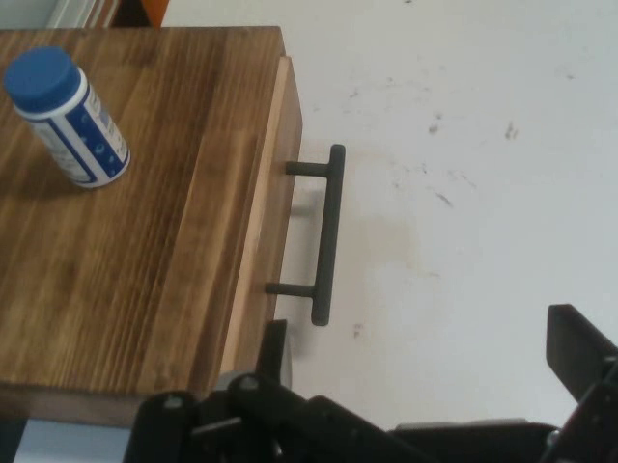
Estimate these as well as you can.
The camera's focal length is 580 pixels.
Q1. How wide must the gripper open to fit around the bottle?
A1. 5.0 centimetres

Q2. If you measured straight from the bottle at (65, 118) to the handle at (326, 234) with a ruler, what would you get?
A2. 22.9 centimetres

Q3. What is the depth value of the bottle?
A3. 40.9 centimetres

